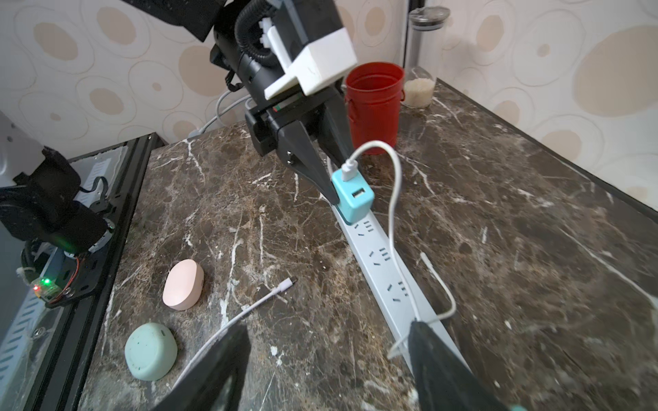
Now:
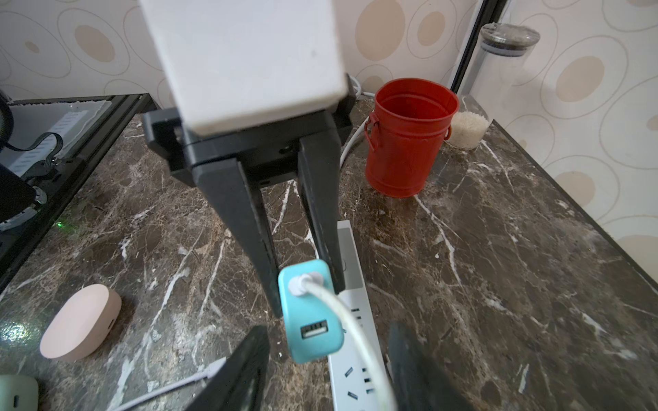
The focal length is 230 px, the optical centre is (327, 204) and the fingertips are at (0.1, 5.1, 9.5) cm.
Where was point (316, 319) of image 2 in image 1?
[358, 188]
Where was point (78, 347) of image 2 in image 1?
[189, 296]
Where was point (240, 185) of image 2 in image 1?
[304, 134]
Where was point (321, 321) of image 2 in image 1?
[361, 188]
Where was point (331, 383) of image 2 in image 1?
[362, 267]
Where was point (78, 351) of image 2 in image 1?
[189, 299]
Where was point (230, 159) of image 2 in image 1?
[295, 120]
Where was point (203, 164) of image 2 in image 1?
[283, 127]
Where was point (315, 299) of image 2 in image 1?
[355, 179]
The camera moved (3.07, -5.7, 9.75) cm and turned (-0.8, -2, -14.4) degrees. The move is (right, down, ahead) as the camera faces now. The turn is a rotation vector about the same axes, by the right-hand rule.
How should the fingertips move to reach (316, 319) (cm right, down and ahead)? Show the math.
Same point in image 1: (358, 188)
Lens distortion: small
Without the rotation = (358, 188) rotated by (0.8, 2, 14.4) degrees = (370, 194)
Shift in y = 194 - 319 = -125 px
Pixels from centre = 194 - 204 = -10 px
Depth = (focal length * move down - pixels from centre * move ahead) / shift = (230 * (-5.7) - (-10) * 9.75) / (-125) = (-1311 - (-97.5)) / (-125) = -1213.5 / (-125) = 9.7 cm
Right of the camera ~ -0.5 cm
Down from the camera ~ 4.5 cm
Offset = (right, down, depth) - fingertips = (-0.5, 4.5, 9.7) - (0.1, 5.1, 9.5) = (-0.6, -0.6, 0.2) cm
Would the fingertips close on that exact spot? yes
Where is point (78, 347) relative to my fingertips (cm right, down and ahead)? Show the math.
Same point in image 1: (189, 296)
Lens distortion: small
Without the rotation = (189, 296) rotated by (0.8, 2, 14.4) degrees = (183, 255)
Shift in x = 183 - 78 = 105 px
Pixels from centre = 183 - 327 = -144 px
Depth = (focal length * move right - pixels from centre * move ahead) / shift = (230 * 3.07 - (-144) * 9.75) / 105 = (706.1 - (-1404)) / 105 = 2110.1 / 105 = 20.1 cm
Right of the camera ~ -21.9 cm
Down from the camera ~ 11.7 cm
Offset = (right, down, depth) - fingertips = (-21.9, 11.7, 20.1) - (0.1, 5.1, 9.5) = (-22.0, 6.6, 10.6) cm
Would the fingertips close on that exact spot? no
